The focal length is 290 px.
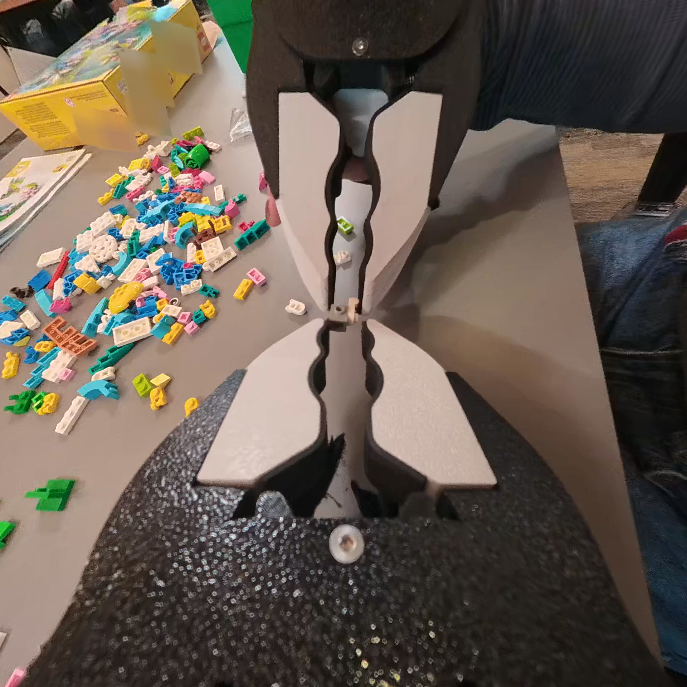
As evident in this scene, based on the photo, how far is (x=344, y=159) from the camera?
0.130 metres

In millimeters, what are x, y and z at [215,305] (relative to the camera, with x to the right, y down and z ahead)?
(-96, -29, 216)

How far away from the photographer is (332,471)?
5.70 inches

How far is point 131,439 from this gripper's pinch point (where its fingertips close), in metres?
0.150

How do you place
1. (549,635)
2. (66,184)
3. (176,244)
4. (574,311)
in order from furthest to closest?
(66,184) > (176,244) > (574,311) > (549,635)

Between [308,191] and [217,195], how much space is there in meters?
0.197

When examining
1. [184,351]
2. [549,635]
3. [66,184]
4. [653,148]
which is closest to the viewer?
[549,635]

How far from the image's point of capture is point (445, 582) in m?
0.045

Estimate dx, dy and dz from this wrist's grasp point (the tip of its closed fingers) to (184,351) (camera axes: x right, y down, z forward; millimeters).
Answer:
(-111, 15, 57)

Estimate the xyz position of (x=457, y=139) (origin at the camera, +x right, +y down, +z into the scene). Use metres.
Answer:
(0.046, -0.083, 0.117)

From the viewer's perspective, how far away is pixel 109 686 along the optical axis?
3.6cm

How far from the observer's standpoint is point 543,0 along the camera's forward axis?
14.9 centimetres

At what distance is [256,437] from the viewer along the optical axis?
0.238 ft

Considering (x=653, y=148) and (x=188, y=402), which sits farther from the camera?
(x=653, y=148)

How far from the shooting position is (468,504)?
0.059 metres

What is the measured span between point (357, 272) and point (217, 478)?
0.540 feet

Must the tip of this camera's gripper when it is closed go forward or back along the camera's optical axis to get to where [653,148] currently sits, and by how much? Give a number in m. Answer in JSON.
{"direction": "forward", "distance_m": 0.990}

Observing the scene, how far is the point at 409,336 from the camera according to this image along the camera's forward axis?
0.562ft

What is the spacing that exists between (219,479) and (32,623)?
179 millimetres

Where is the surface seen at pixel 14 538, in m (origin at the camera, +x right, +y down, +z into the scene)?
(-0.185, 0.109, 0.162)

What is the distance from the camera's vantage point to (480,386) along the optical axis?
150mm

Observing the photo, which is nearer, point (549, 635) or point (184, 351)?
point (549, 635)

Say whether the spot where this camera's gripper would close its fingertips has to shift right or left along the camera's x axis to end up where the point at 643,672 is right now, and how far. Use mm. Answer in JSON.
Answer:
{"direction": "right", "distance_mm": 42}

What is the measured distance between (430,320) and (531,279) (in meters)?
0.065

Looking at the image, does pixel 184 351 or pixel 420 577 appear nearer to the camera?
pixel 420 577

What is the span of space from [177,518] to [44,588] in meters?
0.174

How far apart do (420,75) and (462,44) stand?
1.8cm
